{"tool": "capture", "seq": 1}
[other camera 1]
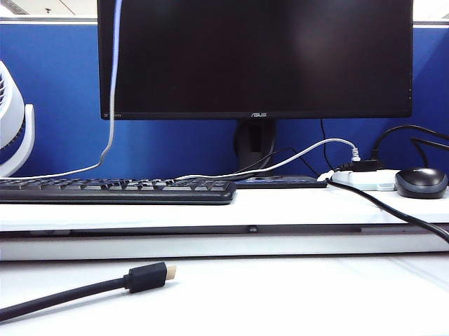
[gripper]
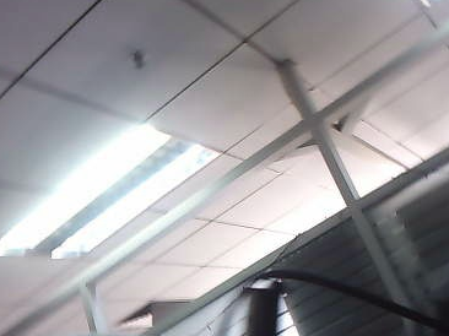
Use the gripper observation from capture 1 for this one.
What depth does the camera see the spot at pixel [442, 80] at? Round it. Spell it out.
two hundred sixty-one centimetres
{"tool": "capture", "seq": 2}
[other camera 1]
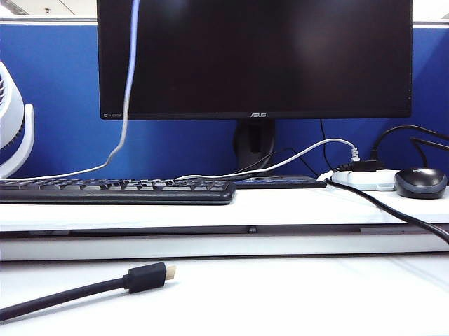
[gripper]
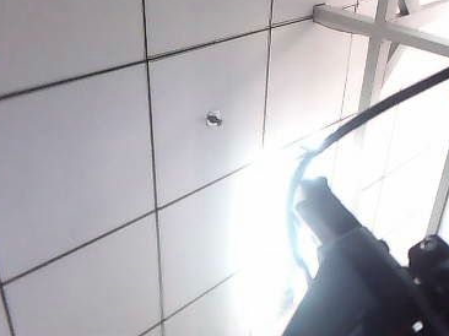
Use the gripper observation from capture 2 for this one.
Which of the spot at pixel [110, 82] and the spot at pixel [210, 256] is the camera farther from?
the spot at pixel [210, 256]
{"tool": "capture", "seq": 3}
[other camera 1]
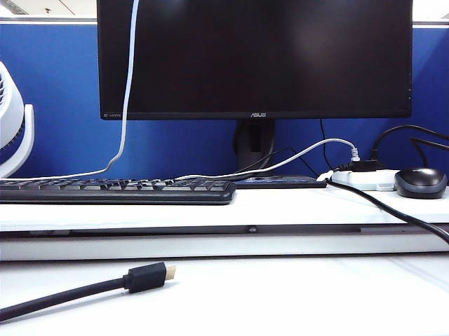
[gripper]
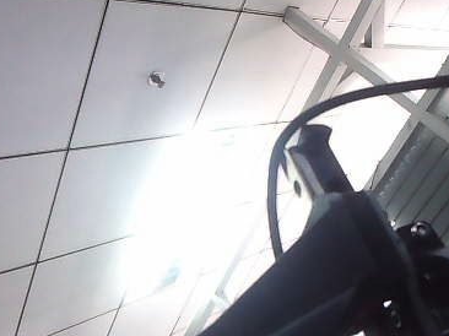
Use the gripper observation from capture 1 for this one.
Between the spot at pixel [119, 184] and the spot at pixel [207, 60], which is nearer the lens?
the spot at pixel [207, 60]
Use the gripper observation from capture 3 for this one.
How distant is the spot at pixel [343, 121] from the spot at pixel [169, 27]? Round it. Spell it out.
one hundred thirty-five centimetres
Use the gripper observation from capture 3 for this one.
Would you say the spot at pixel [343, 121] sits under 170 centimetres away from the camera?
no
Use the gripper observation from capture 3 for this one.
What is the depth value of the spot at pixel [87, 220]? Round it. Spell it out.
two hundred twenty-three centimetres
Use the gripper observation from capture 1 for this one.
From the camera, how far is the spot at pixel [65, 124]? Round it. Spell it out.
two hundred fourteen centimetres
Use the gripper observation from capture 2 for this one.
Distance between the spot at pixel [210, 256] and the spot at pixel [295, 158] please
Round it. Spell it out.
fifty-seven centimetres
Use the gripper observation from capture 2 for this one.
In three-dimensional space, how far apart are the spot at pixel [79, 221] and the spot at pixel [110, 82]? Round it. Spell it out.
forty-five centimetres
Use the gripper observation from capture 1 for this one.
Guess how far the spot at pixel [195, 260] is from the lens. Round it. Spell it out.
three hundred fifty centimetres
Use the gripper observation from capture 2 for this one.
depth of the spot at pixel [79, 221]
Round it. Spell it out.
one hundred seventy-seven centimetres
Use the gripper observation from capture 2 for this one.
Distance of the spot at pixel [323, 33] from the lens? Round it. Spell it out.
two hundred twenty-two centimetres
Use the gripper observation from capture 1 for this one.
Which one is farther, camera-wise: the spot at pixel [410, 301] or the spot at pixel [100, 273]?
the spot at pixel [100, 273]
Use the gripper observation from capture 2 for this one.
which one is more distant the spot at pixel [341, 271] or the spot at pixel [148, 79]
the spot at pixel [148, 79]
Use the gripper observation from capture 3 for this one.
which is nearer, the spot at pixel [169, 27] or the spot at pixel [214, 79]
the spot at pixel [169, 27]
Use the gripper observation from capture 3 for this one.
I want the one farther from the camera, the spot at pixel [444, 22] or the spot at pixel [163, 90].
the spot at pixel [444, 22]
